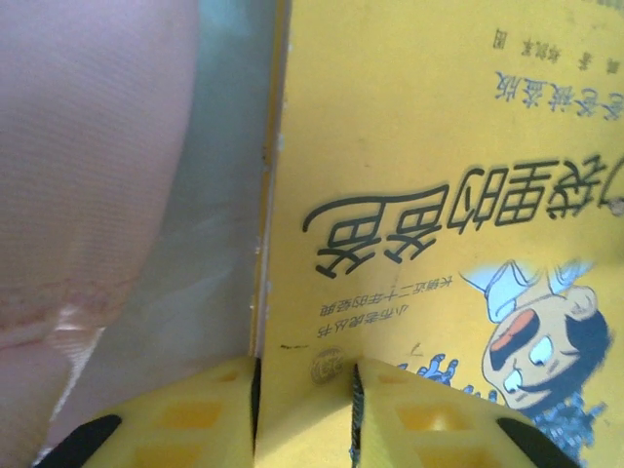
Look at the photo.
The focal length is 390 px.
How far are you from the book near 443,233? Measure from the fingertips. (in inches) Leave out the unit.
1.8
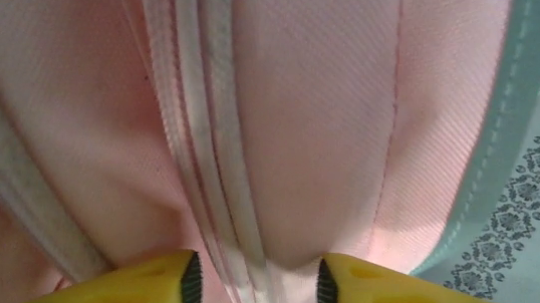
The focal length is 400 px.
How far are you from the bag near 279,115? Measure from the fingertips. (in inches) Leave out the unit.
1.5
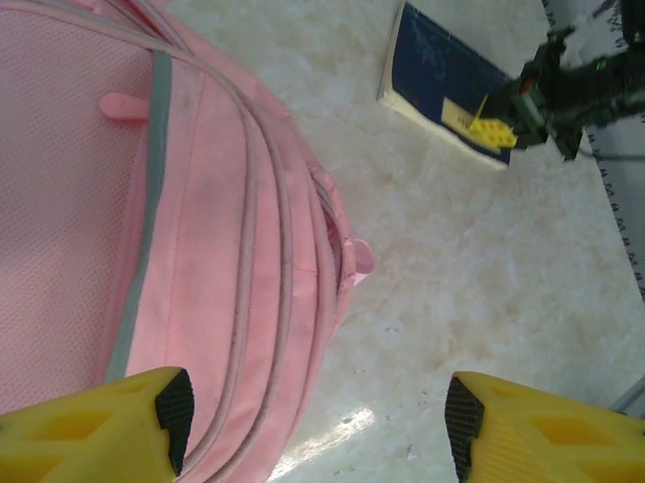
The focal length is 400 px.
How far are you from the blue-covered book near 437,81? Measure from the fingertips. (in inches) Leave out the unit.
17.2
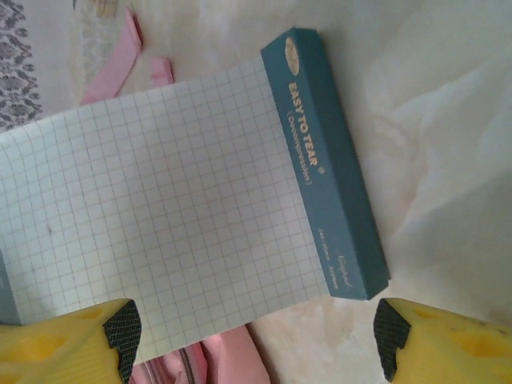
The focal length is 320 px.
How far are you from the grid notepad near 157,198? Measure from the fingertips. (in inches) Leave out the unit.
2.2
